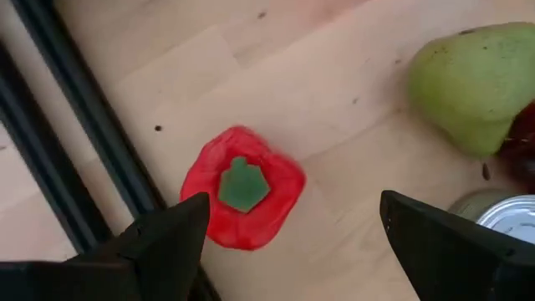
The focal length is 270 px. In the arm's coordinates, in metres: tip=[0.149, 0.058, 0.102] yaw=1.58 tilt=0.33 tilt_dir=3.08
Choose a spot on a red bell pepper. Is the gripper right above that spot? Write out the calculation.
Red bell pepper: pixel (242, 196)
Spot straight below the gripper: (286, 186)
Error right in the picture ~ -0.024 m
Error up in the picture ~ -0.006 m
Picture right, in the arm's axes = (cos(yaw), sin(yaw)) = (cos(1.58), sin(1.58)) = (-0.009, 1.000)
Picture up, in the arm's axes = (-sin(yaw), cos(yaw)) = (-1.000, -0.009)
Move = error right * picture right + error up * picture up = -0.024 * (-0.009, 1.000) + (-0.006) * (-1.000, -0.009) = (0.006, -0.024) m
Target = tip + move = (0.149, 0.058) + (0.006, -0.024) = (0.155, 0.034) m
Distance to move = sqrt(0.006**2 + (-0.024)**2) = 0.025 m
Lined up (within 0.02 m)? 0.025 >= 0.02, so no
